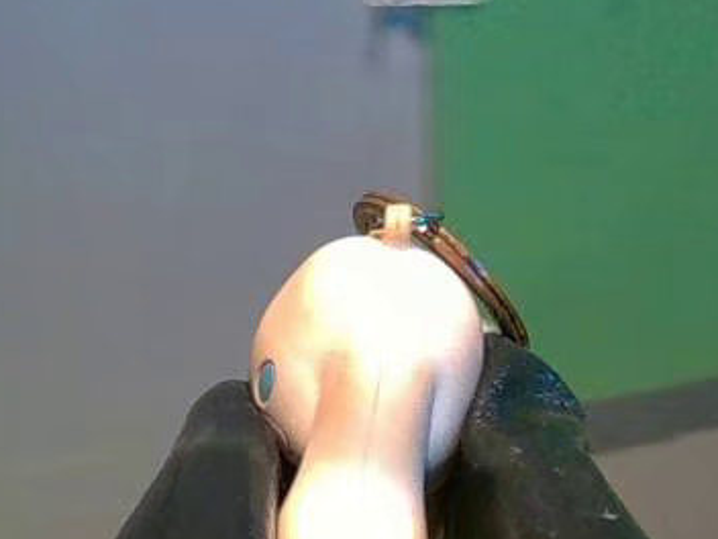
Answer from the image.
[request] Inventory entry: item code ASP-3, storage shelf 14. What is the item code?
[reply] The item code is ASP-3.
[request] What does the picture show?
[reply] Two dark gripper fingers hold a pale, rounded object with a metal ring on top, in front of a blurry grey and green background.
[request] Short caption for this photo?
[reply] Pale rounded keychain held by gripper
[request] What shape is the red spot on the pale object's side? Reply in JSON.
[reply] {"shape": "oval", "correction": "the spot is bluish, not red"}
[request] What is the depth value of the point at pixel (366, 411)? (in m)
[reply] Somewhere near 0.076 metres.
